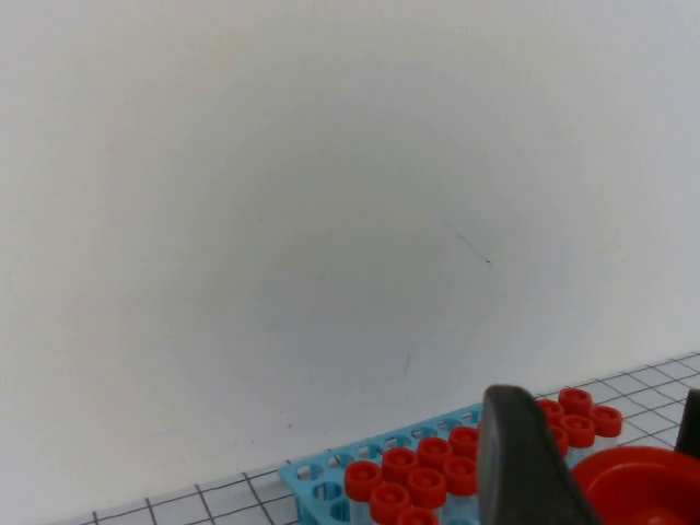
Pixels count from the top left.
Operator: In this picture, how far from the camera is pixel x=650, y=246?
(A) 87.8 centimetres
(B) 169.9 centimetres
Robot: A
Operator: In this picture, how far from the camera is pixel x=423, y=158?
(A) 140.8 centimetres
(B) 69.2 centimetres
Robot: B
Operator: In this picture, how far from the camera is pixel x=557, y=138?
(A) 46.9 centimetres
(B) 76.5 centimetres
(C) 28.7 centimetres
Robot: B
Operator: In this picture, how far from the camera is pixel x=33, y=72?
(A) 76.4 centimetres
(B) 52.2 centimetres
(C) 35.7 centimetres
Robot: B
